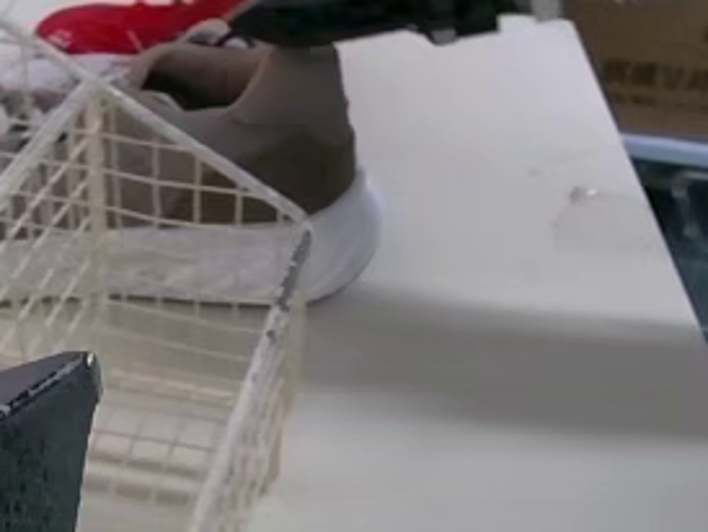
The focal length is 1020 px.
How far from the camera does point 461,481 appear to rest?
1.198 feet

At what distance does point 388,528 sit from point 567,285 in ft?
0.567

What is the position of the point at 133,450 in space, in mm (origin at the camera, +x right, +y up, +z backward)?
(-77, -65, -351)

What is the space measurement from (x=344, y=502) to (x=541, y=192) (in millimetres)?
246

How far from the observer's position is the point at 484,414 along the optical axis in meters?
0.394

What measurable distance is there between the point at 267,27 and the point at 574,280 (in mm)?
192

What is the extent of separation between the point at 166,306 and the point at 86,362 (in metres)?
0.331

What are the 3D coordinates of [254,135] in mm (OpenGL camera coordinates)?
(-39, 50, -398)

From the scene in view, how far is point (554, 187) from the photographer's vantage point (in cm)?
54.9

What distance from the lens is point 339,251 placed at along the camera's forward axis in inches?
17.32

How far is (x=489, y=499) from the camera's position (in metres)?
0.360

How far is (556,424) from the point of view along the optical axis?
394mm

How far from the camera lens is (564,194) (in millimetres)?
542

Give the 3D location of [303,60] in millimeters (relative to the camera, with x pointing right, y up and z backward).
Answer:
(-20, 79, -396)

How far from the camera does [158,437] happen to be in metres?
0.357

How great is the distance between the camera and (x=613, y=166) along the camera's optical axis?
1.895 feet
